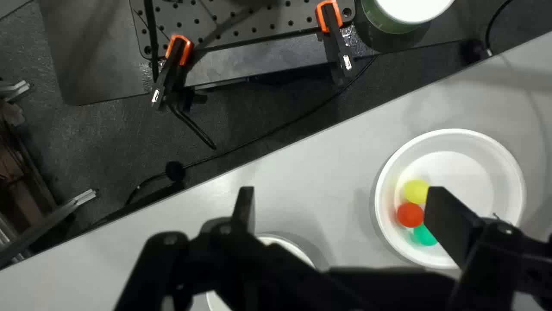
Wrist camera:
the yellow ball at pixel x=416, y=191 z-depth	19.2 inches
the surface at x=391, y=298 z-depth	3.4 inches
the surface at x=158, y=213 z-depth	21.8 inches
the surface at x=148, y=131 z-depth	52.2 inches
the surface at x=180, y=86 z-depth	20.6 inches
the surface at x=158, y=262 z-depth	3.8 inches
